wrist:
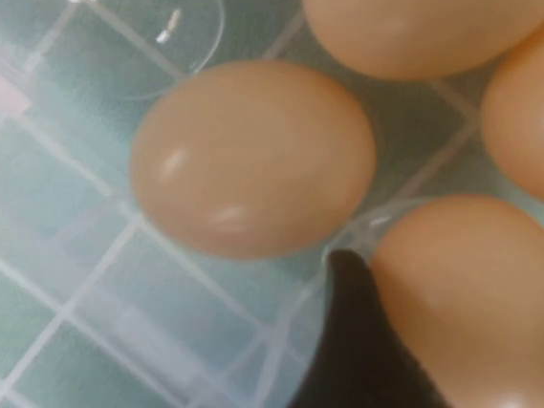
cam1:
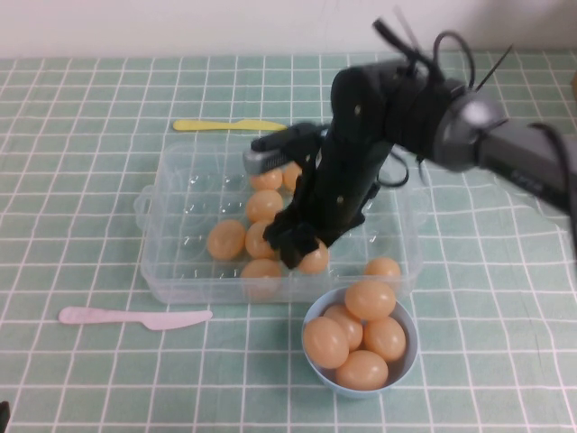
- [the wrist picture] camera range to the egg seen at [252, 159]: 10.7 centimetres
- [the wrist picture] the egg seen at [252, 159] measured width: 5.0 centimetres
